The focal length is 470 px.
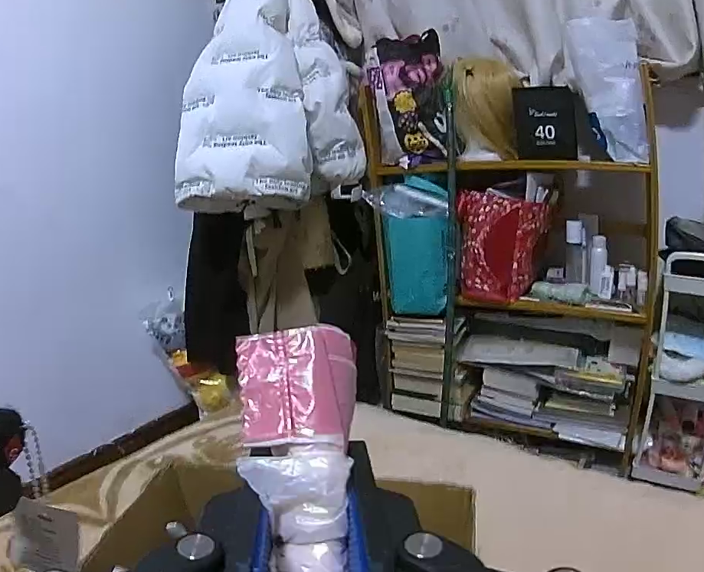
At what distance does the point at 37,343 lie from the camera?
1.046 metres

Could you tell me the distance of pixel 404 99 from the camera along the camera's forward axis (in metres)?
1.049

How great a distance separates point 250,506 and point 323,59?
3.741 ft

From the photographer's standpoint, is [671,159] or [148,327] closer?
[671,159]

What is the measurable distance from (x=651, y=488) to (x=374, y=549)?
0.500 meters

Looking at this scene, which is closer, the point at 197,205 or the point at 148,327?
the point at 197,205

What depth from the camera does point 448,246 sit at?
1078mm

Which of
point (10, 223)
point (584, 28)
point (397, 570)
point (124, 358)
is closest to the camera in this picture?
point (397, 570)

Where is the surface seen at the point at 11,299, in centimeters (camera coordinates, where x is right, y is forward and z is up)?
(-86.8, 98.6, -1.2)

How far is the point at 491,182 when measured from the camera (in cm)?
106.6

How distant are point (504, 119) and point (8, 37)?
4.238ft

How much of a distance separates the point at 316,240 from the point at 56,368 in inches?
31.45

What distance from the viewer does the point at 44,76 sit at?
3.271 feet

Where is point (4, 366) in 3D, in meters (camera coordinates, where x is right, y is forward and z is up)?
(-0.897, 0.975, -0.189)

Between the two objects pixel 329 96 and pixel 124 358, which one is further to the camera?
pixel 124 358

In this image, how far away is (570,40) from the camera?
87.0cm

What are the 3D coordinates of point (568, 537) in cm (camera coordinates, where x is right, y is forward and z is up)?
(21.0, 36.5, -22.8)

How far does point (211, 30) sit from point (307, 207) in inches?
30.71

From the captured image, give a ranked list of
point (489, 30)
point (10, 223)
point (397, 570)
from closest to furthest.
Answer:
point (397, 570), point (10, 223), point (489, 30)

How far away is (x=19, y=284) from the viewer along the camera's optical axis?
3.292 feet

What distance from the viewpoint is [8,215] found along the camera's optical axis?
0.967 metres

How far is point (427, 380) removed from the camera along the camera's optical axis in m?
1.178

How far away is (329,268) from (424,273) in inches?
11.83
